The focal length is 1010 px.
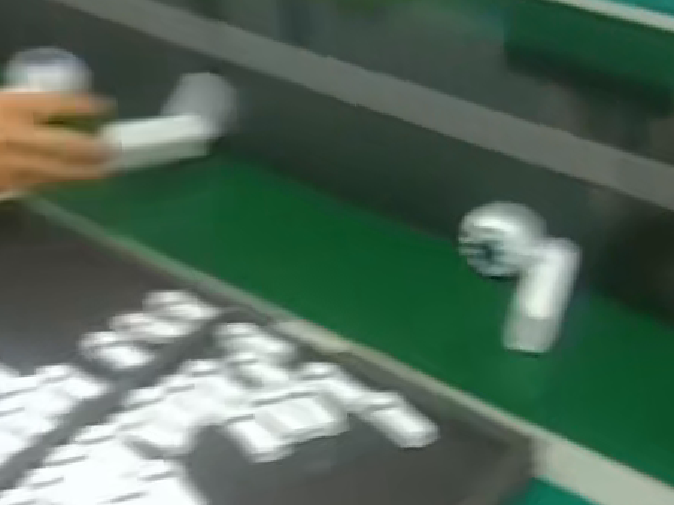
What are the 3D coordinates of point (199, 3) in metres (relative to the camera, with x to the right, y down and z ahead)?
(-0.242, -0.443, 1.921)

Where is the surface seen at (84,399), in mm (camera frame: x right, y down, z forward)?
(-182, 108, 755)

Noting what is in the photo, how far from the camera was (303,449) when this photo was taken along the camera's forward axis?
0.70m

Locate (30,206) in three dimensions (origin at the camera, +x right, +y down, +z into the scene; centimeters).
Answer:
(-26.5, -3.8, 93.5)

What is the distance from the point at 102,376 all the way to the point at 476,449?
28.5 centimetres

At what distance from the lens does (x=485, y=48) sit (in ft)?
6.60

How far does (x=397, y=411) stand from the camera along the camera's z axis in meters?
0.72

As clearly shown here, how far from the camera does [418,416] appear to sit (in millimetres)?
715

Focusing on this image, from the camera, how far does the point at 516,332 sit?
794 millimetres

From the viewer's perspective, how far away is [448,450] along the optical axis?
69.2 centimetres

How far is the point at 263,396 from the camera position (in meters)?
0.75

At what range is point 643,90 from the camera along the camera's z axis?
69.13 inches

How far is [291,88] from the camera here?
1.10 metres

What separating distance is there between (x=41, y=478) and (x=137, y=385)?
10.8cm

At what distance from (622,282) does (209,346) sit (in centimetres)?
56.5
